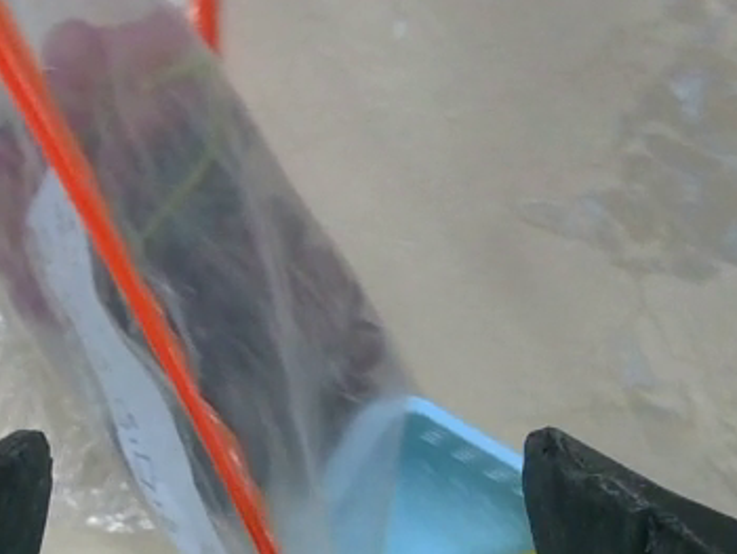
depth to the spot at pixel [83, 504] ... 14.5 in.
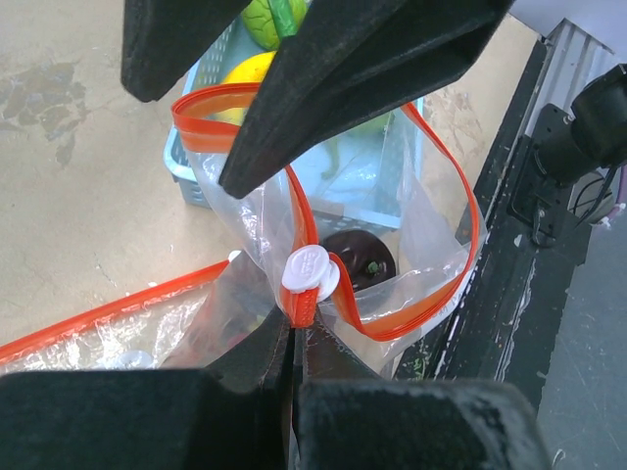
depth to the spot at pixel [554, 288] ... 16.8 in.
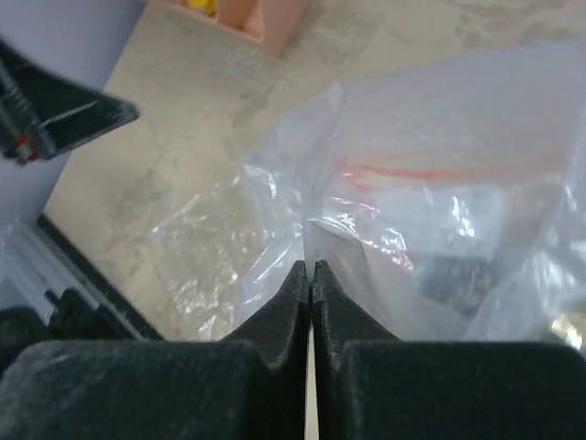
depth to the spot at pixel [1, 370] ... 18.1 in.
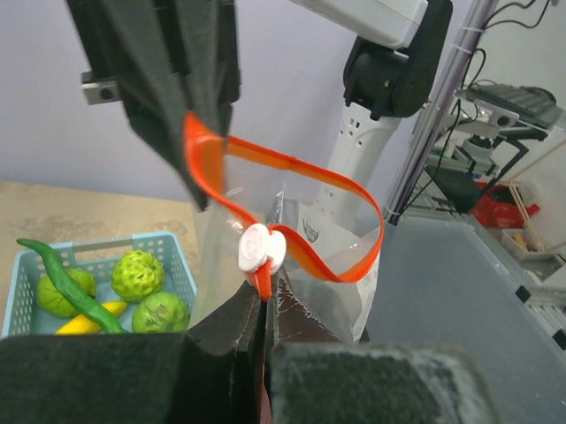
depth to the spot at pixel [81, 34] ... 6.3 in.
